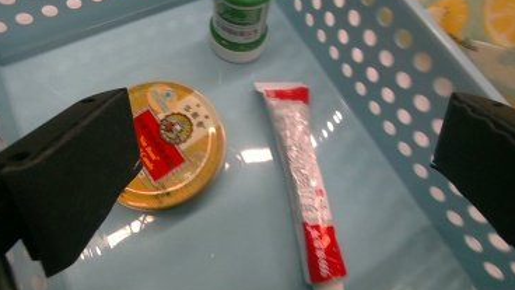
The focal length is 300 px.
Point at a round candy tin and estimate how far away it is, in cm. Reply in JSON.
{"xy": [179, 130], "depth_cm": 16.1}
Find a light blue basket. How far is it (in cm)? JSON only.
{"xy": [83, 27], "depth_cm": 20.5}
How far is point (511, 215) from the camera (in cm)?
6.7
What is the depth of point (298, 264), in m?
0.165
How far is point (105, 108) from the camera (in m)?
0.070
